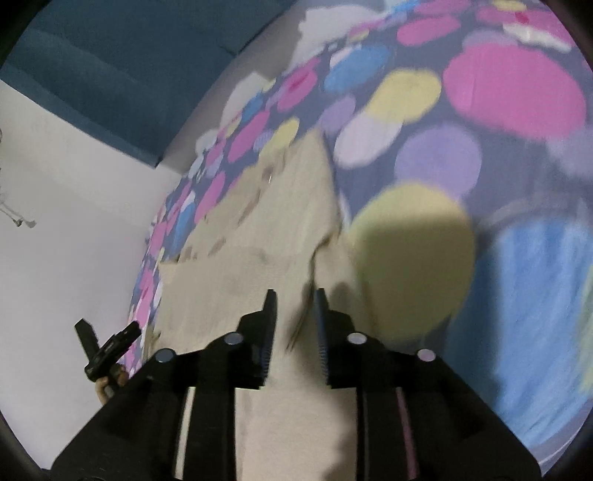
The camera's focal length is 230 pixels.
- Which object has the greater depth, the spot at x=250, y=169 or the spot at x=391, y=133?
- the spot at x=250, y=169
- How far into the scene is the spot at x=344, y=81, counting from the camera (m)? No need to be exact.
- 0.30 meters
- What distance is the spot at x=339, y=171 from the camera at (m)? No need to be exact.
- 0.22 meters
